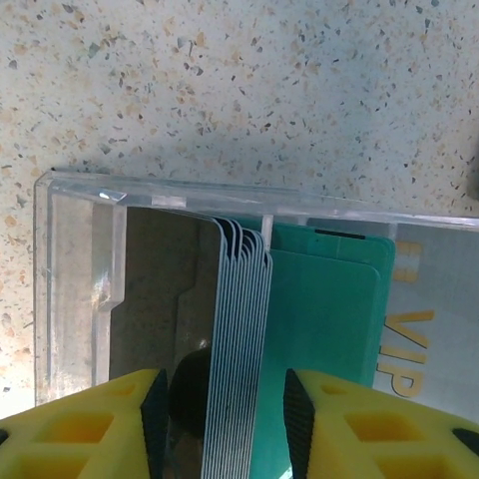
how do i move the hand so it points straight at the pale grey VIP card at x=459, y=319, left/right and up/down
Right: 2.4 in, up: 0.4 in.
How far forward of the tool tip is the pale grey VIP card at x=459, y=319, along the tool axis?
0.5 in.
